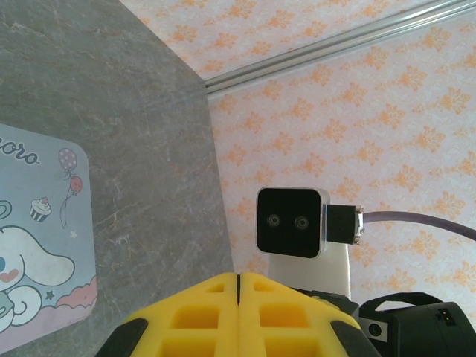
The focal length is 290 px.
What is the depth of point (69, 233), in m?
0.204
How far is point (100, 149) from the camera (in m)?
0.352
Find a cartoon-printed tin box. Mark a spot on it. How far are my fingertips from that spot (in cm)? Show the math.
Where the fingertips would meet: pixel (238, 287), depth ~ 9.4 cm
Cartoon-printed tin box: pixel (48, 291), depth ~ 18.2 cm
Ahead = object depth - fingertip depth = 18.2 - 9.4 = 8.8 cm
Right of the fingertips ~ -11.8 cm
Down from the fingertips ~ 3.6 cm
Total distance = sqrt(ahead**2 + right**2 + down**2) = sqrt(8.8**2 + (-11.8)**2 + 3.6**2) = 15.2 cm
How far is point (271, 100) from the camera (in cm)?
74.6
